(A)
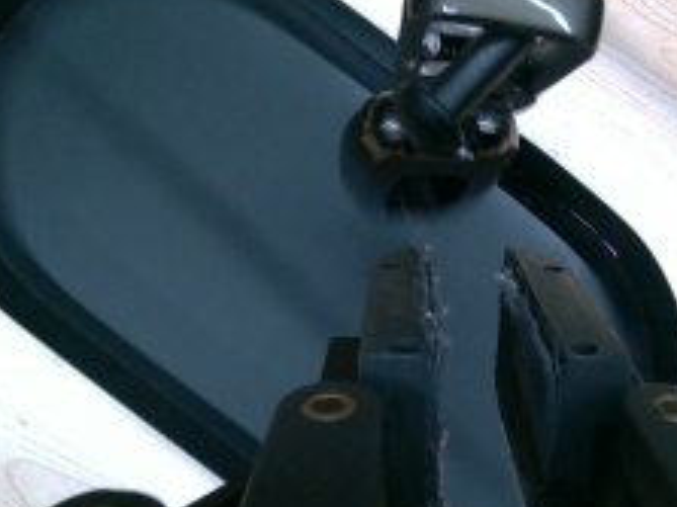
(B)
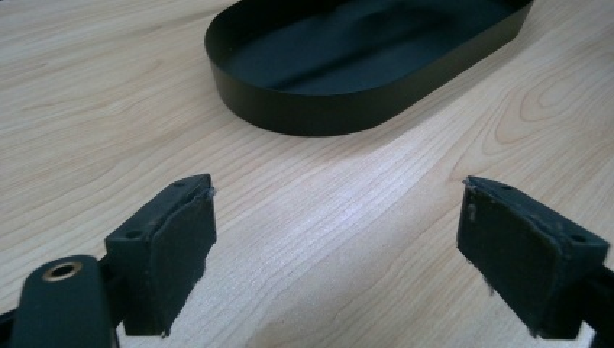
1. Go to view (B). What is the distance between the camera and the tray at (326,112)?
approx. 7.0 inches
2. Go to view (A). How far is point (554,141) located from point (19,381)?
approx. 8.9 inches
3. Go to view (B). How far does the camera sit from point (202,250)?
approx. 3.5 inches
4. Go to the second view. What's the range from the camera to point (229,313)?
approx. 5.0 inches
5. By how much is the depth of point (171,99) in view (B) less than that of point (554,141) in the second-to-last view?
1.4 inches
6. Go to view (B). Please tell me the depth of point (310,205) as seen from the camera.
approx. 6.3 inches
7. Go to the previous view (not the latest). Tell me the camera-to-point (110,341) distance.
approx. 10.2 inches
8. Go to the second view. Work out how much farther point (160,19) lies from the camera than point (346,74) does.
approx. 3.0 inches
